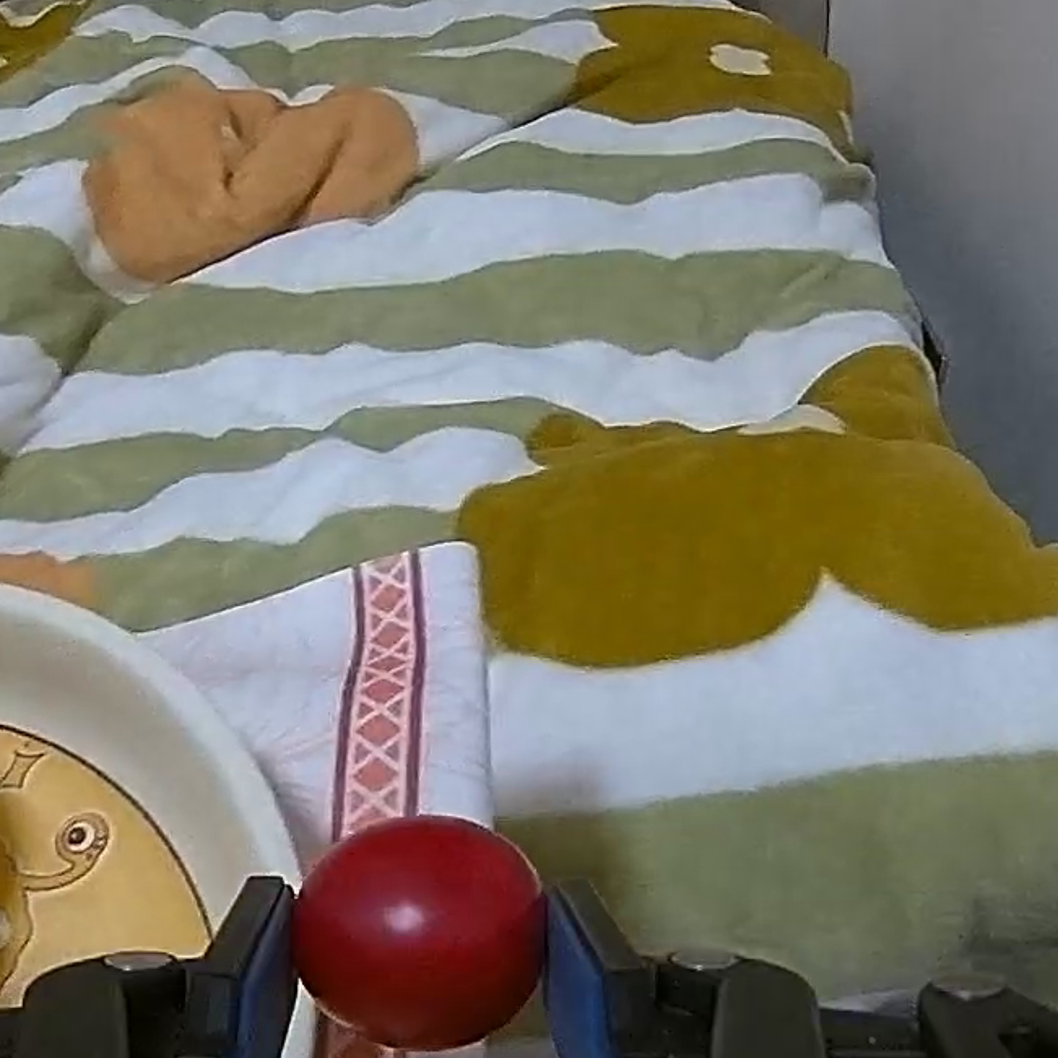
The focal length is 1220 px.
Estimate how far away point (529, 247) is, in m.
0.687
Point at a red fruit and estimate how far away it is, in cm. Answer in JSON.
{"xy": [424, 914], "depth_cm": 12.9}
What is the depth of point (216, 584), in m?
0.482
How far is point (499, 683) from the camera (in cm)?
40.4
